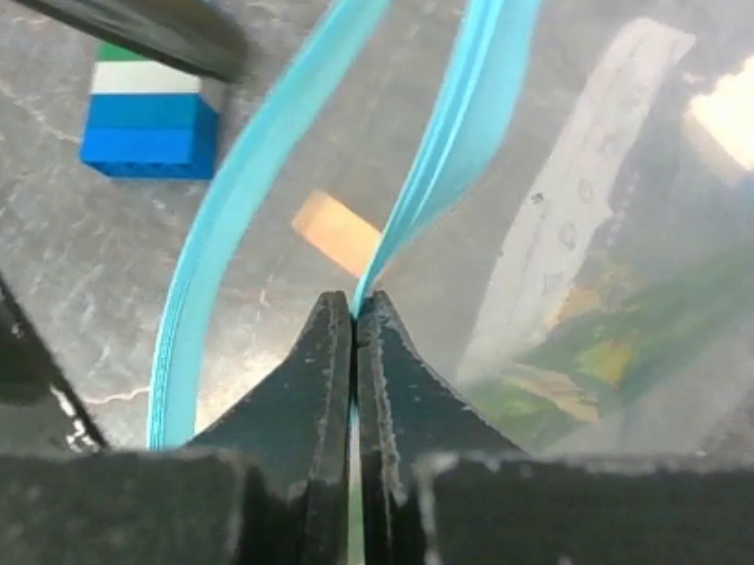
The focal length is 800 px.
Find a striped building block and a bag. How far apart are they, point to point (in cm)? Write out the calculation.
Striped building block: at (152, 117), depth ~ 42.3 cm
Bag: at (615, 284), depth ~ 34.8 cm
Difference in the image plane ~ 23.6 cm
Depth difference = 42.3 - 34.8 = 7.5 cm
Distance = sqrt(difference in the image plane**2 + depth difference**2) = sqrt(23.6**2 + 7.5**2) = 24.8 cm
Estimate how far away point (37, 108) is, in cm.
47.8
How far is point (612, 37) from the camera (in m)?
0.358
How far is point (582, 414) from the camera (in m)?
0.347
